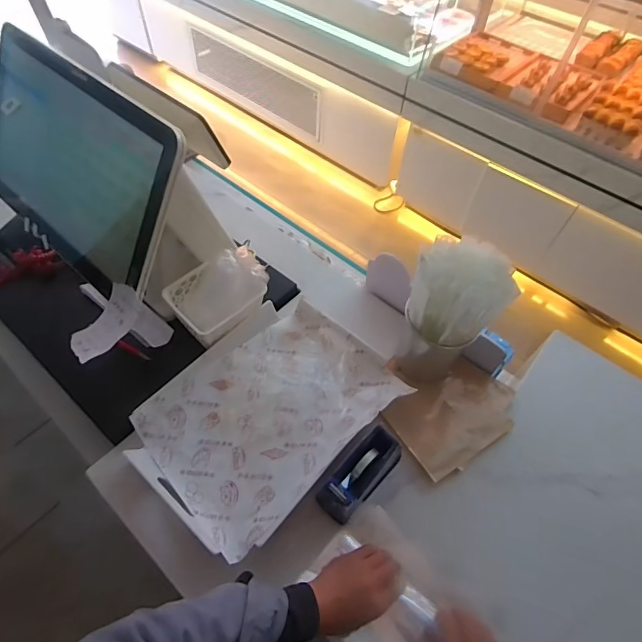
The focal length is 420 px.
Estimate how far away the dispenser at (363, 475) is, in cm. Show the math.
Endpoints: (393, 437), (326, 513)
Actual size ≈ 14.7 cm
Apparent size = sqrt((393 - 326)^2 + (513 - 437)^2) = 101 px
Depth = focal length * actual size / apparent size = 420 * 14.7 / 101 = 61.1 cm
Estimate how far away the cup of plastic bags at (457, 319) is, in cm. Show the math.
Endpoints: (504, 255), (396, 371)
Actual size ≈ 24.8 cm
Apparent size = sqrt((504 - 396)^2 + (371 - 255)^2) = 158 px
Depth = focal length * actual size / apparent size = 420 * 24.8 / 158 = 65.9 cm
